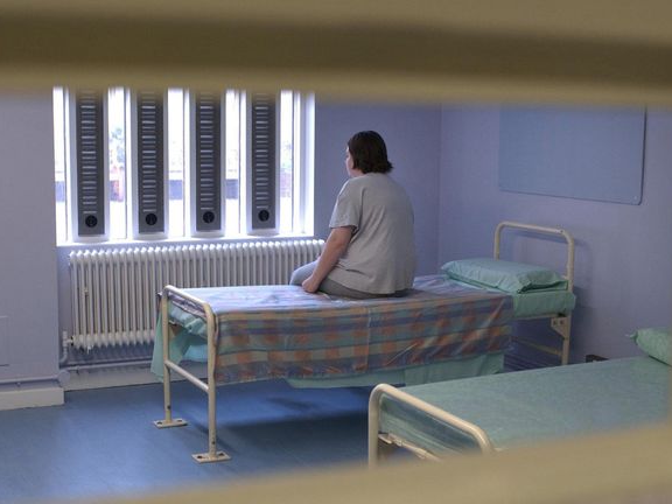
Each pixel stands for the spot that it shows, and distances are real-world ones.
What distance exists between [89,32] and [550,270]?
4465mm

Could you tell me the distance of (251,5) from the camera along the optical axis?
332 millimetres

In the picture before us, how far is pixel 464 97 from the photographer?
1.32 feet

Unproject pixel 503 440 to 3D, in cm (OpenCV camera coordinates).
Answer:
(48, 54, 269)

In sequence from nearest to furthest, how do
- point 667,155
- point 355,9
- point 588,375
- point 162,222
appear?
point 355,9 < point 588,375 < point 667,155 < point 162,222

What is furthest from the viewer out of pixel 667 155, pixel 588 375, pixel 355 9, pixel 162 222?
pixel 162 222

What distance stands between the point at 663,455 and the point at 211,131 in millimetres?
4745

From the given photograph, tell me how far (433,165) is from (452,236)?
1.48 ft

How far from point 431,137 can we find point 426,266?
31.7 inches

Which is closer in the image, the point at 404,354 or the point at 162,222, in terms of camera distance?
the point at 404,354

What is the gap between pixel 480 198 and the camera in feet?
18.0

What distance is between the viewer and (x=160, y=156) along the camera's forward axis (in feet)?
16.3

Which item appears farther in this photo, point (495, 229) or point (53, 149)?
point (495, 229)

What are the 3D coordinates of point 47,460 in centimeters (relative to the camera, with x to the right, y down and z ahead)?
(-120, 87, 383)

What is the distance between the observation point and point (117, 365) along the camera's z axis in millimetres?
4999

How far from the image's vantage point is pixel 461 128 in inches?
221

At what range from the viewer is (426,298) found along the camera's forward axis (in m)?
4.25

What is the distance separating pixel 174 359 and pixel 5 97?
13.3 ft

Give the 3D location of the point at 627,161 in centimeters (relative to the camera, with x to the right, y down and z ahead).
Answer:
(138, -43, 449)

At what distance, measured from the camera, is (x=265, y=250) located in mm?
5210

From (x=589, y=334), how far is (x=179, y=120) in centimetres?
242

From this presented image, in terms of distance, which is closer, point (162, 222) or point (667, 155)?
point (667, 155)

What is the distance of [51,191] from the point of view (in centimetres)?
452
